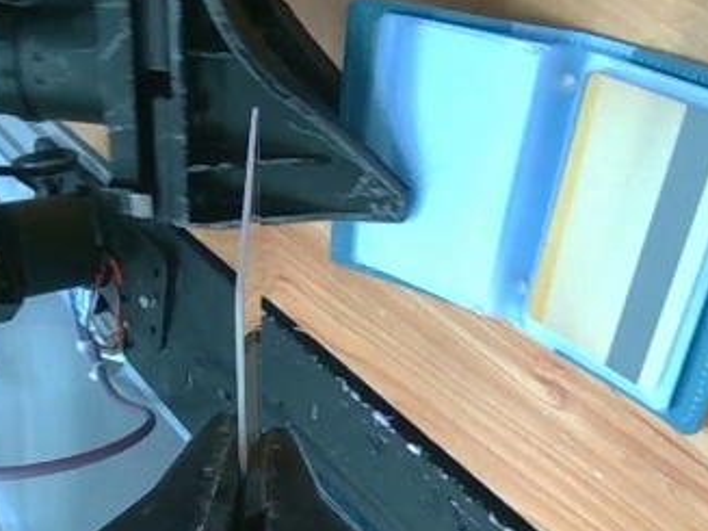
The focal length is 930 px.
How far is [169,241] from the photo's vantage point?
549 mm

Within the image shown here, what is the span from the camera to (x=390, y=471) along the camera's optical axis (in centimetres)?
42.1

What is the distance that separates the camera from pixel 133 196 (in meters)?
0.317

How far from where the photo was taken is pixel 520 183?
0.313 m

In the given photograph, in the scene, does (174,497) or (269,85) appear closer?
(174,497)

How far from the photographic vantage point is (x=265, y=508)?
101 millimetres

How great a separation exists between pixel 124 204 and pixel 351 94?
0.095 m

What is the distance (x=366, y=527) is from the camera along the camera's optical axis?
0.438 meters

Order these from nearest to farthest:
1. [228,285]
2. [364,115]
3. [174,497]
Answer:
[174,497]
[364,115]
[228,285]

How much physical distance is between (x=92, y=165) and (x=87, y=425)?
21.8 cm

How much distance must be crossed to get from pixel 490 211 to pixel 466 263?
0.074ft

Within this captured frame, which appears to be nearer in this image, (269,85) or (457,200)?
(269,85)

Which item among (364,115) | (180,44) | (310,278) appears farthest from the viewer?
(310,278)

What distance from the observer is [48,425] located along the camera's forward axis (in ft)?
2.610

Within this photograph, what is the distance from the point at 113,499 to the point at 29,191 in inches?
9.61

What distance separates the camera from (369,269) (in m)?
0.376

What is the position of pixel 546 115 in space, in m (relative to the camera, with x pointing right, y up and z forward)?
(0.060, 0.047, 0.302)

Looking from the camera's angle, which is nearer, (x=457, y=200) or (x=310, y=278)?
(x=457, y=200)

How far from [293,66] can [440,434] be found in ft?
0.528

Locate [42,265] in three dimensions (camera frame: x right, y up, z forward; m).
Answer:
(-0.197, 0.000, 0.573)

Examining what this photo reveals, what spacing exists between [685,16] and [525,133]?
5.8 centimetres

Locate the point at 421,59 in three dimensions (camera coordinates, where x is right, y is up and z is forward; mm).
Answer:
(22, 70, 328)

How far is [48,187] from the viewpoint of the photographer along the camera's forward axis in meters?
0.644
